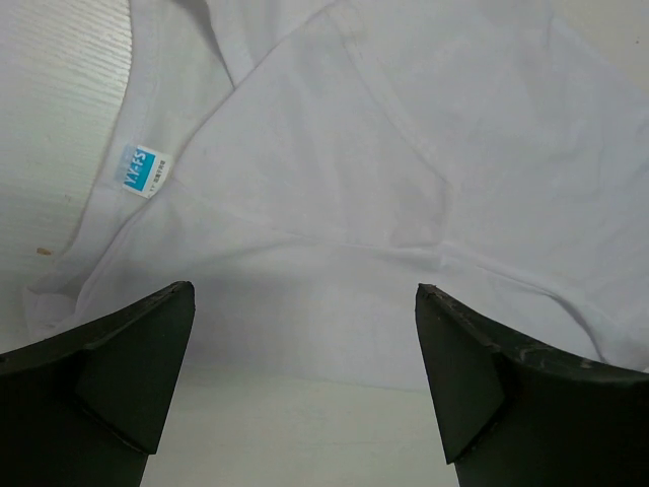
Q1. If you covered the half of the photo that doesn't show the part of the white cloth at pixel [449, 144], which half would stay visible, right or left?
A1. right

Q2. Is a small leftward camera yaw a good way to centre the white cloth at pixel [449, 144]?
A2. no

